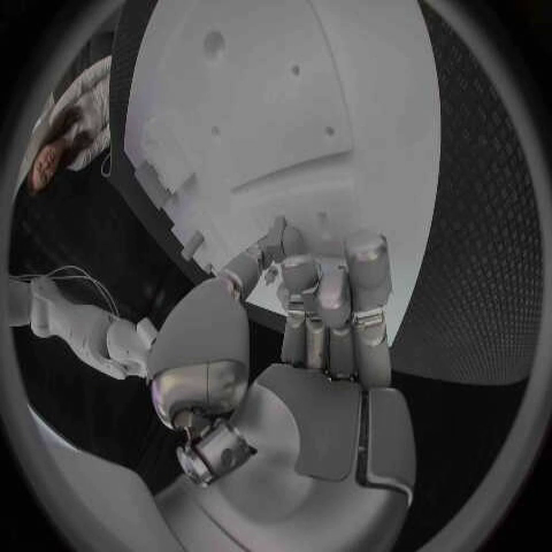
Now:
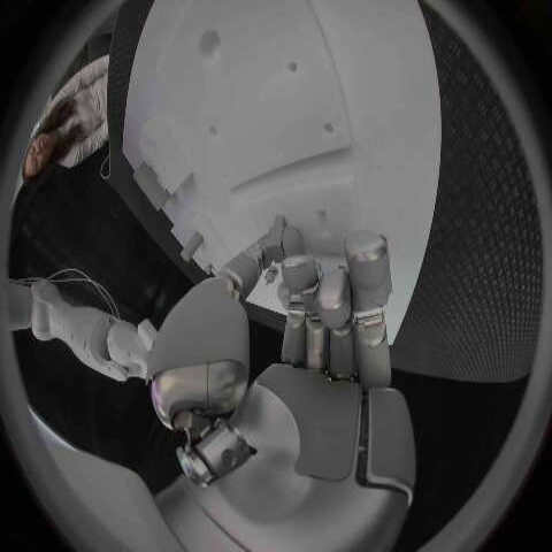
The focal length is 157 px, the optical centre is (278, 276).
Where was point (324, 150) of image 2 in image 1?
[326, 152]
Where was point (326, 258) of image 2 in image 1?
[325, 258]
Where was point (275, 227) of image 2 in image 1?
[275, 227]
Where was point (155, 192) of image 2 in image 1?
[156, 191]
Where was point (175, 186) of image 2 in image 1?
[176, 186]
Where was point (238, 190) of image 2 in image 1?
[240, 191]
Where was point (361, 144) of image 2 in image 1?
[362, 147]
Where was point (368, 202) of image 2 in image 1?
[368, 205]
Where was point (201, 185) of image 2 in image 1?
[203, 185]
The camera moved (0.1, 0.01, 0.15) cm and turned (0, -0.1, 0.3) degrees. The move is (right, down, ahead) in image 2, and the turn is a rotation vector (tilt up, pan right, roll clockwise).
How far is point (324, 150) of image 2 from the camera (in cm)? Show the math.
In image 1: (326, 152)
Lens distortion: too large to triangulate
Depth by eye: about 7.3 cm
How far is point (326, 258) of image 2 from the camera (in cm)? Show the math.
In image 1: (325, 258)
Lens distortion: small
Without the rotation = (325, 258) rotated by (0, 0.1, -0.3) degrees = (325, 258)
Shift in x = 325 - 326 = -1 px, too small to triangulate
Depth by eye: about 13.8 cm
